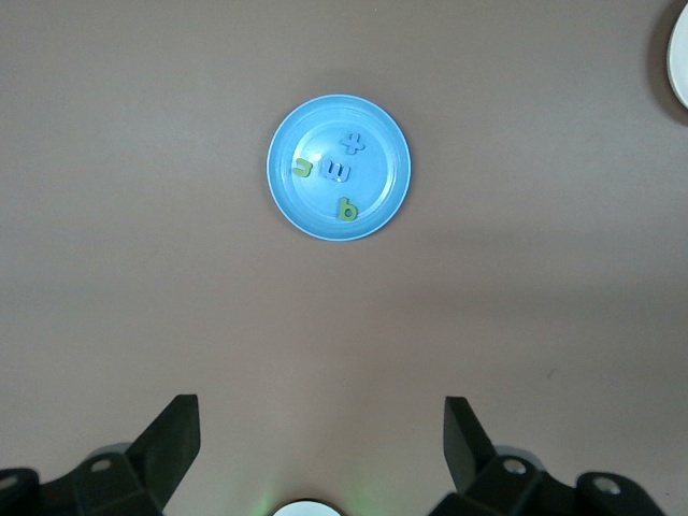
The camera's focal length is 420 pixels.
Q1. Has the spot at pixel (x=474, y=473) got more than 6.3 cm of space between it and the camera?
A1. yes

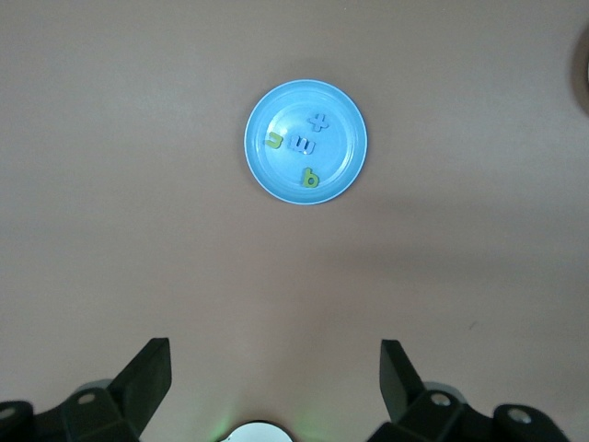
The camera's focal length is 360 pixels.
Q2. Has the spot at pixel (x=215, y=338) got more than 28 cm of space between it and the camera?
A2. yes

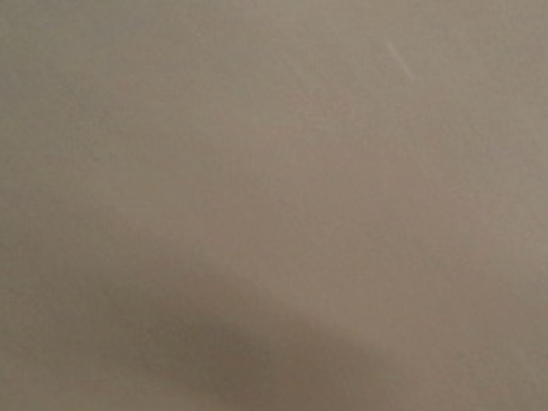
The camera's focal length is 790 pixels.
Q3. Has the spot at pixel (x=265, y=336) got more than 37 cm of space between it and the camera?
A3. no

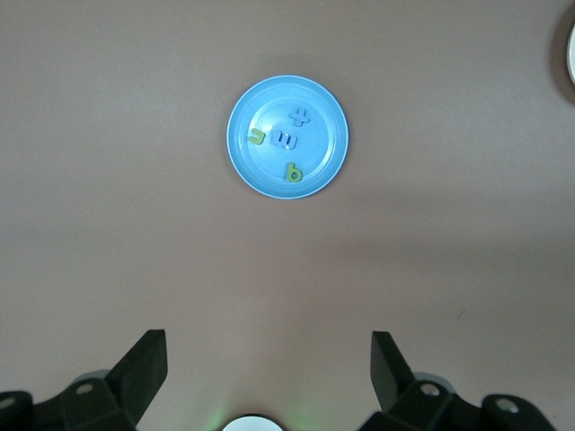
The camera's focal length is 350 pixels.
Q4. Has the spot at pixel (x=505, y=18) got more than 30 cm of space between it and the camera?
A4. yes

